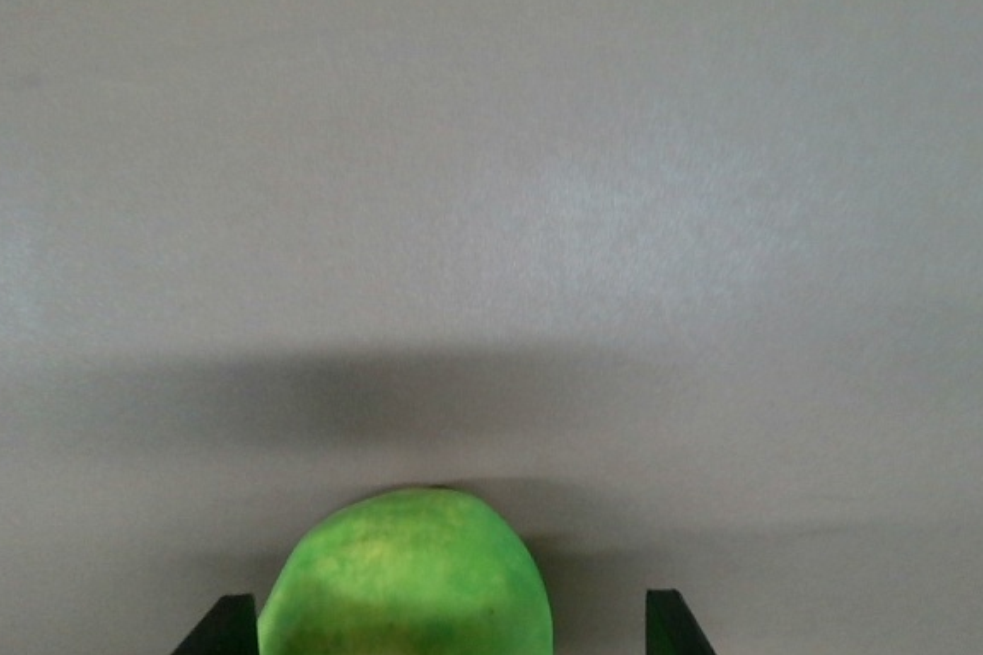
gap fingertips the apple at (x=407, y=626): 0.021 m
